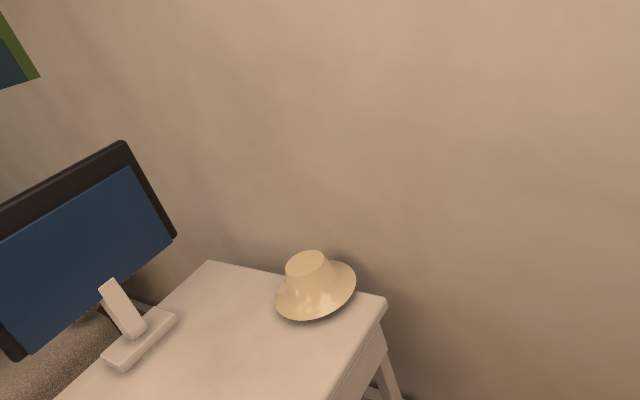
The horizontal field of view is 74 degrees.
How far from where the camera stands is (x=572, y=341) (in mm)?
1069

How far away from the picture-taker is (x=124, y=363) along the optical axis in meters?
1.248

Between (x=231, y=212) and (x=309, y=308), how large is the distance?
566 millimetres

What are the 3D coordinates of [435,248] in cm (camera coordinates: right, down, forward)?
(31.0, 13.0, 114.5)

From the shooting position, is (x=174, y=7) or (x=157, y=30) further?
(x=157, y=30)

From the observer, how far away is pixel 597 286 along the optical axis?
94.6 cm

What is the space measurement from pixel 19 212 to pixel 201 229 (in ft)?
2.614

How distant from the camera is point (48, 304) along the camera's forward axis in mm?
1109

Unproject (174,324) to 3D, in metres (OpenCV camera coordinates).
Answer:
(-0.469, 0.401, 1.376)

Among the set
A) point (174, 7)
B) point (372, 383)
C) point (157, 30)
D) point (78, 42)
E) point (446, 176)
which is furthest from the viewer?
point (372, 383)

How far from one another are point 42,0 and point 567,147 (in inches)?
67.48

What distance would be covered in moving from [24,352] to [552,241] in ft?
4.269

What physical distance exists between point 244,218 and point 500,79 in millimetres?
1029

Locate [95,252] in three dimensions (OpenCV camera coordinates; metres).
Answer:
(-0.629, 0.147, 1.197)

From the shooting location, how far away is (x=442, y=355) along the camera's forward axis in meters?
1.388

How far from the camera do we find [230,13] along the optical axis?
1080 millimetres

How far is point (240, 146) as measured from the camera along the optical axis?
1.355 m

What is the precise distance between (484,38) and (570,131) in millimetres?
237

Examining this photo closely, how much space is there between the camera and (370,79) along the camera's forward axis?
0.967 meters

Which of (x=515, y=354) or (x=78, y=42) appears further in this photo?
(x=78, y=42)

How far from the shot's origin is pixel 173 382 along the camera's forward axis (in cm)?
116.7

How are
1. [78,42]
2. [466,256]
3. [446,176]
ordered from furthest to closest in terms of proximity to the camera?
1. [78,42]
2. [466,256]
3. [446,176]

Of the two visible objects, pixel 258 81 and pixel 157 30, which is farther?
pixel 157 30
